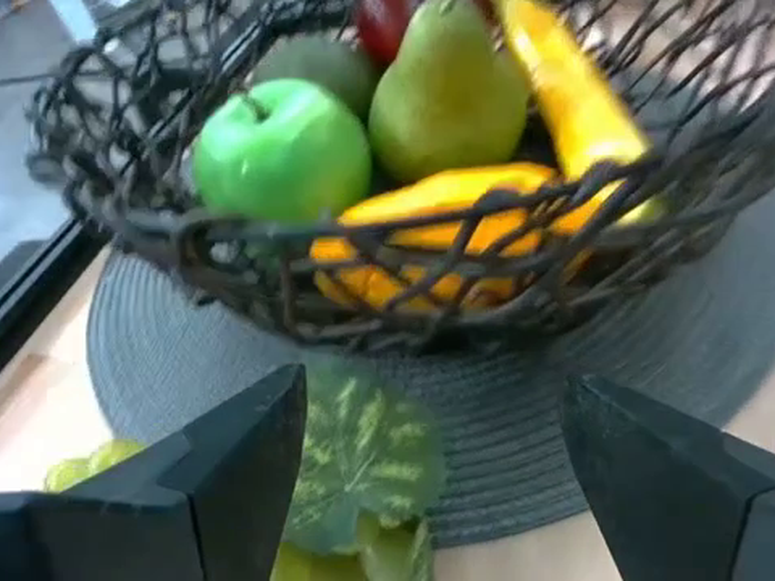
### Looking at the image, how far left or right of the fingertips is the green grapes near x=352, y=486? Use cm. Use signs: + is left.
1.9

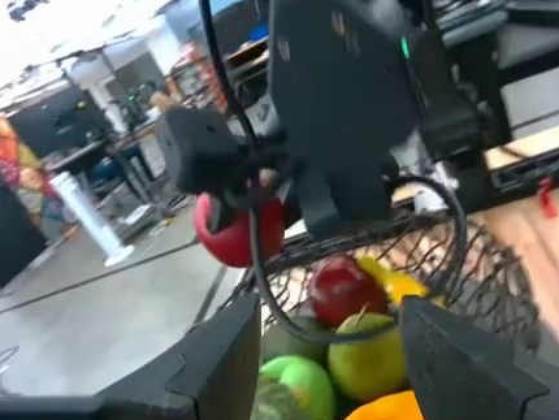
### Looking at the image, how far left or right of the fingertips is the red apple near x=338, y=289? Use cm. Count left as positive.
-3.4

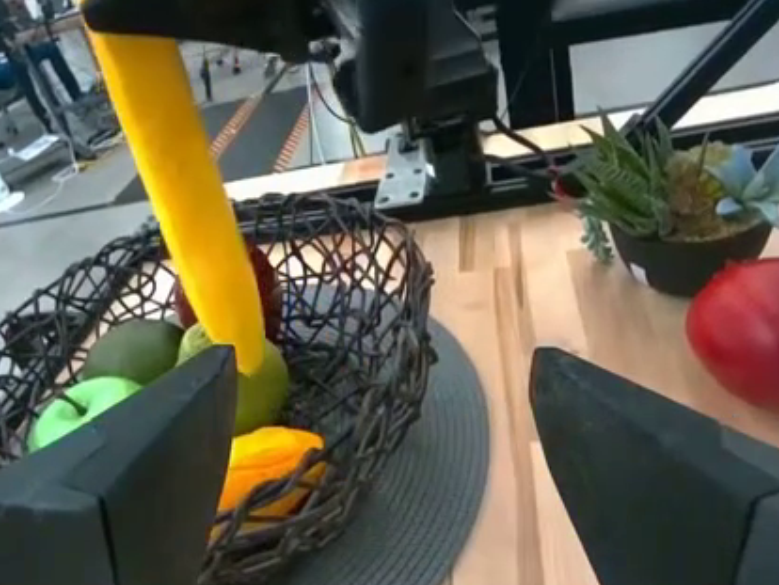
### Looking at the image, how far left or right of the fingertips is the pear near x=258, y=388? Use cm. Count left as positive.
5.4

